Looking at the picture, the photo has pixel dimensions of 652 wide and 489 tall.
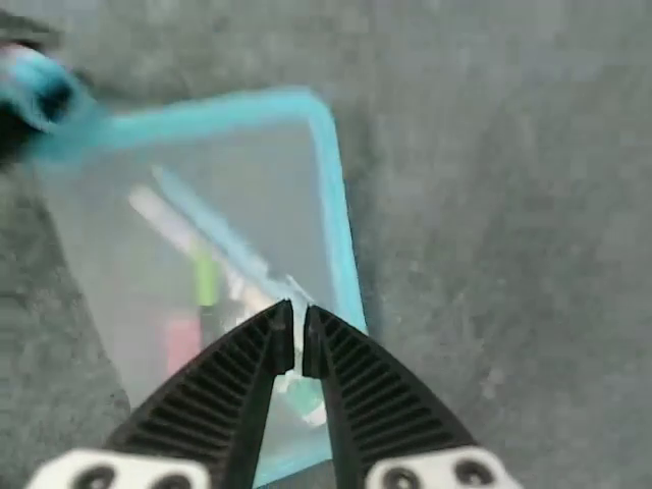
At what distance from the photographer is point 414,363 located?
297mm

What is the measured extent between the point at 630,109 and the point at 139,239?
0.34 meters

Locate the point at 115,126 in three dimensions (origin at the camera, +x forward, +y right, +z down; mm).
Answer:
(260, -124, -66)

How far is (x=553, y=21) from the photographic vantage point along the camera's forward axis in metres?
0.32

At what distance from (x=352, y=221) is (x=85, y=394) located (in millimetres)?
184

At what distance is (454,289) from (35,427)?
0.26 meters

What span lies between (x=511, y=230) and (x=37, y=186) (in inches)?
11.34

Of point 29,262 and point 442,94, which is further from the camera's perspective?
point 442,94

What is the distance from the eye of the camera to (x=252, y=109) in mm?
275

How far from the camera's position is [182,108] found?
267mm

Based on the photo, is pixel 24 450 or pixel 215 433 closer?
pixel 215 433

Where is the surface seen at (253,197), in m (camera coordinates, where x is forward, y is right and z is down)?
(0.275, -0.049, -0.029)

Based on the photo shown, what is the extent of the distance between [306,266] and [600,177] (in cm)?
21.5

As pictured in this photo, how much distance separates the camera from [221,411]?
90 mm

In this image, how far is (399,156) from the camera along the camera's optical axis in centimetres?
29.4

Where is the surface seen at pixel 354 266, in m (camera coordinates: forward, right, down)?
(0.287, 0.011, 0.014)

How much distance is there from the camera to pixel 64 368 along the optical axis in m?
0.26

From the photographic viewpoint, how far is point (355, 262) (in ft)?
0.94

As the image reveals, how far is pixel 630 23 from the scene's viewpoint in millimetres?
329

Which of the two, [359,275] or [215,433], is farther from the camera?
[359,275]

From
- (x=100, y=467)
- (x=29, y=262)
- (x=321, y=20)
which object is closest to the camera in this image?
(x=100, y=467)

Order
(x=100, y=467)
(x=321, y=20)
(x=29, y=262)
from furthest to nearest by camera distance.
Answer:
1. (x=321, y=20)
2. (x=29, y=262)
3. (x=100, y=467)

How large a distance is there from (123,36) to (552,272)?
0.31 meters
